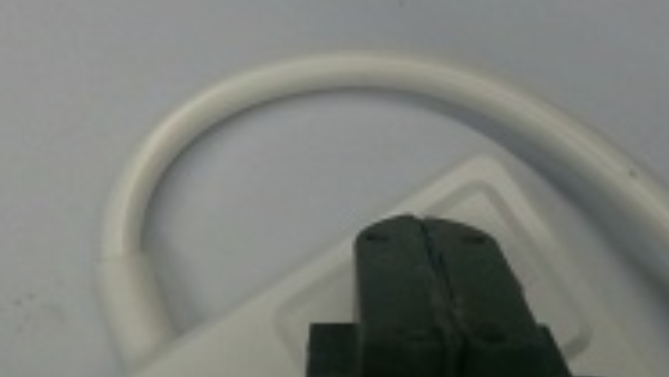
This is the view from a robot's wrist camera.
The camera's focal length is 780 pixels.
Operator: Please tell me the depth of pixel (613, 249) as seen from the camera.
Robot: 0.14 m.
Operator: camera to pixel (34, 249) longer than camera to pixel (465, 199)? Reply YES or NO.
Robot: YES.
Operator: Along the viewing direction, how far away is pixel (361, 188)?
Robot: 0.14 m.
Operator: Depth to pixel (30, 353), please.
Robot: 0.14 m.
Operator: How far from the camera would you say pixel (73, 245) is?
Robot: 0.15 m.
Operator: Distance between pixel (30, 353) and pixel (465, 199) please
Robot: 0.08 m.
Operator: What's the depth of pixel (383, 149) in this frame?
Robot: 0.15 m.
